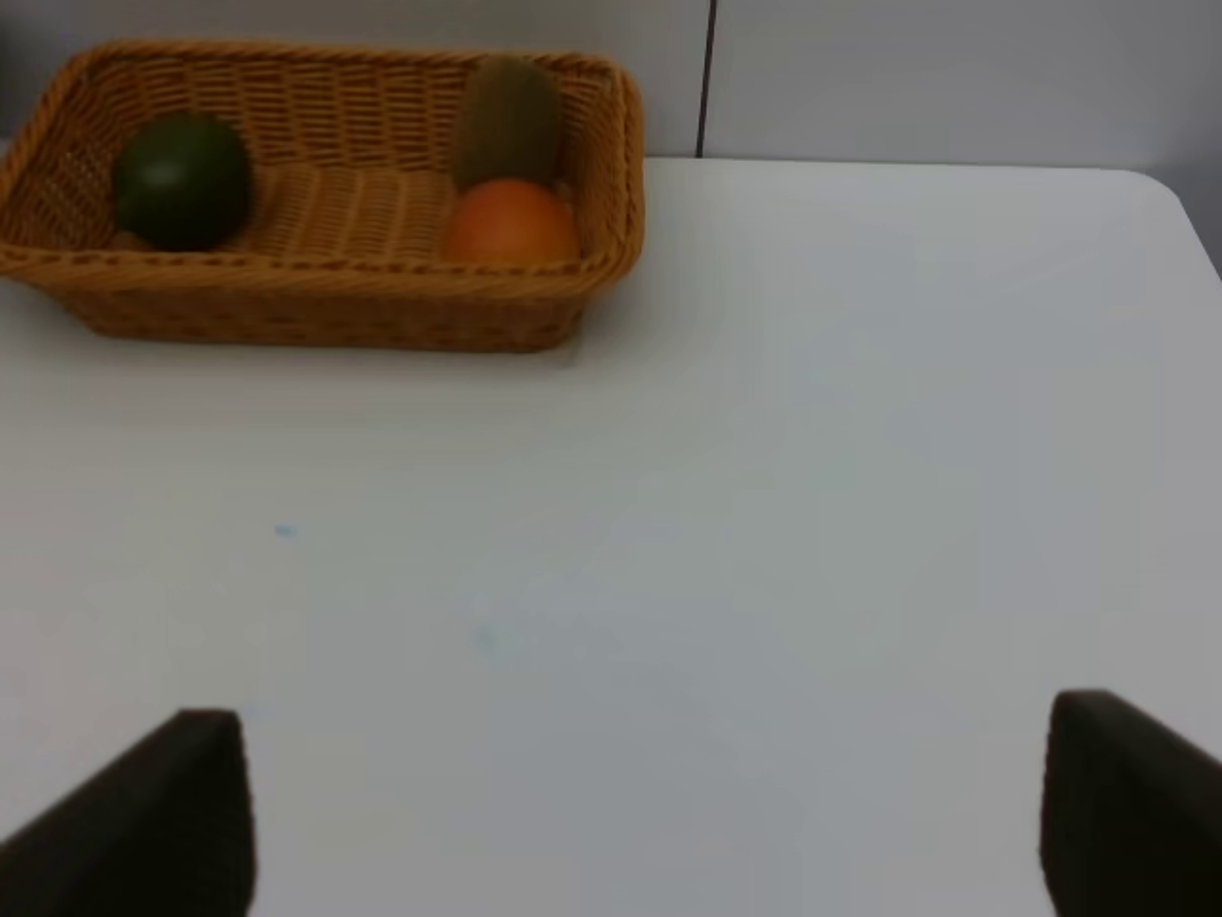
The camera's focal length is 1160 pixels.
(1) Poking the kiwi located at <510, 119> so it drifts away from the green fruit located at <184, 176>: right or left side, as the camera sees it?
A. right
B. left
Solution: B
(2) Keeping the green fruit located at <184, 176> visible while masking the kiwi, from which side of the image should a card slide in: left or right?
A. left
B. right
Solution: B
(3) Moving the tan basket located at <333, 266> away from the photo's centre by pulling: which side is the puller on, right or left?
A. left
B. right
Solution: A
